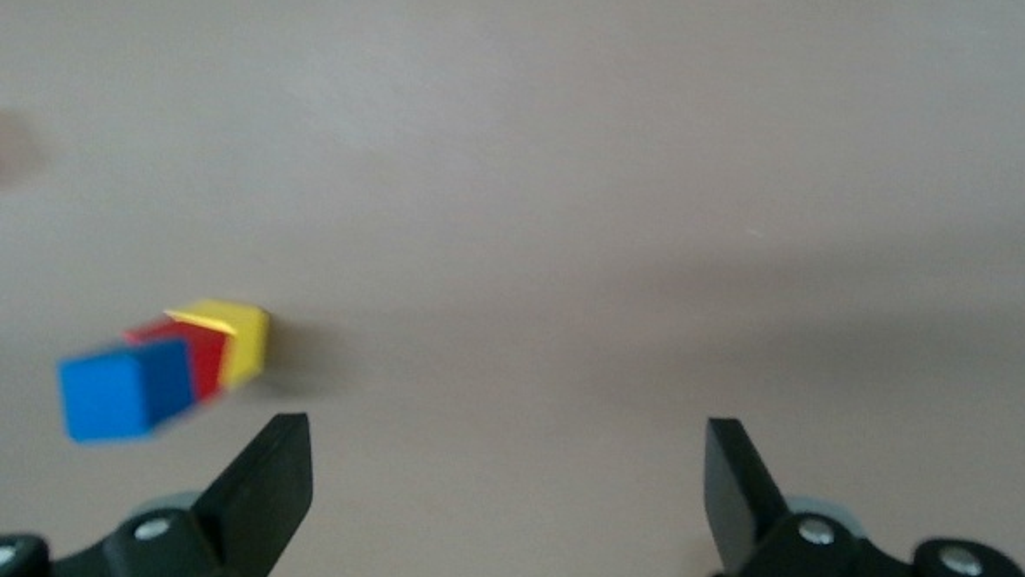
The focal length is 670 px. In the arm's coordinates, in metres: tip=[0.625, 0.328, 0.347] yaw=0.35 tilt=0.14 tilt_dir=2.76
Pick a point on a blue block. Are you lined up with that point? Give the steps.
Blue block: at (122, 391)
Where the gripper would land: (591, 258)
Error right in the image ≈ -0.270 m
Error up in the image ≈ -0.060 m
Image right, in the arm's axes = (cos(yaw), sin(yaw)) = (cos(0.35), sin(0.35)) = (0.939, 0.343)
Image up, in the arm's axes = (-sin(yaw), cos(yaw)) = (-0.343, 0.939)
Move = error right × image right + error up × image up = -0.270 × (0.939, 0.343) + (-0.060) × (-0.343, 0.939) = (-0.233, -0.149) m
Target = tip + move = (0.625, 0.328) + (-0.233, -0.149) = (0.392, 0.179) m
Length of the move = √((-0.233)² + (-0.149)²) = 0.277 m
Lined up (within 0.02 m)? 0.277 ≥ 0.02, so no
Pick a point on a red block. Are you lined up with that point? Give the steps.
Red block: at (205, 343)
Where the gripper would land: (591, 258)
Error right in the image ≈ -0.263 m
Error up in the image ≈ -0.048 m
Image right, in the arm's axes = (cos(yaw), sin(yaw)) = (cos(0.35), sin(0.35)) = (0.939, 0.343)
Image up, in the arm's axes = (-sin(yaw), cos(yaw)) = (-0.343, 0.939)
Move = error right × image right + error up × image up = -0.263 × (0.939, 0.343) + (-0.048) × (-0.343, 0.939) = (-0.230, -0.135) m
Target = tip + move = (0.625, 0.328) + (-0.230, -0.135) = (0.395, 0.193) m
Length of the move = √((-0.230)² + (-0.135)²) = 0.267 m
Lined up (within 0.02 m)? 0.267 ≥ 0.02, so no
